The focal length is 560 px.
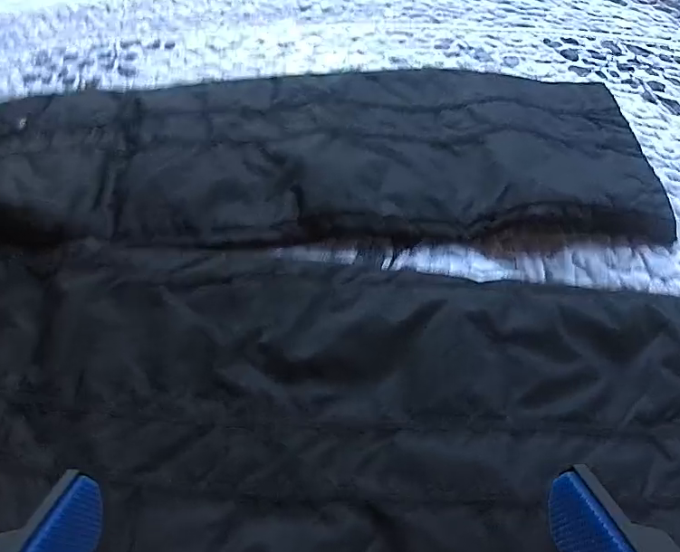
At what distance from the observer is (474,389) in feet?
0.98

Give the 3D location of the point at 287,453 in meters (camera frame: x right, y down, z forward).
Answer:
(-0.028, 0.094, 0.284)

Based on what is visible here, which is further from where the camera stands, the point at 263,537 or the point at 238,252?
the point at 238,252

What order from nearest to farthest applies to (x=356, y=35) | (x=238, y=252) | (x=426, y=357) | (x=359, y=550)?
(x=359, y=550) < (x=426, y=357) < (x=238, y=252) < (x=356, y=35)

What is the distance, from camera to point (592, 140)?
16.37 inches

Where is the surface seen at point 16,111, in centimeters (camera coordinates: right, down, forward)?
(-31.6, -16.7, 46.4)

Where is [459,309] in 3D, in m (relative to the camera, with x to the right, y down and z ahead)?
(0.071, 0.019, 0.324)

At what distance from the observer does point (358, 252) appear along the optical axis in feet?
1.21

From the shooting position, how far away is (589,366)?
0.30 m

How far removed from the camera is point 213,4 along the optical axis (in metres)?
0.65

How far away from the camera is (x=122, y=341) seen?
0.32 metres

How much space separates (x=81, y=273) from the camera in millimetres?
338

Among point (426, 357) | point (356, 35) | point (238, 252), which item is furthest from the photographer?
point (356, 35)

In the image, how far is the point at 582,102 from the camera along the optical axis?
0.45 meters

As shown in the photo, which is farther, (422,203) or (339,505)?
(422,203)

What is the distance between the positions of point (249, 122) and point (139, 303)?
186 mm

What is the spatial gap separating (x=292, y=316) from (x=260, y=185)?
116 mm

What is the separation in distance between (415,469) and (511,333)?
0.326 ft

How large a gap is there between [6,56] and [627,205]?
70.7cm

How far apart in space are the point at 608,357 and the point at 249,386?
216 millimetres

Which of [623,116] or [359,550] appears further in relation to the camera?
[623,116]

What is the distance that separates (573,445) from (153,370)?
0.24m

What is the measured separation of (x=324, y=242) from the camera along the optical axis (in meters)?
0.37
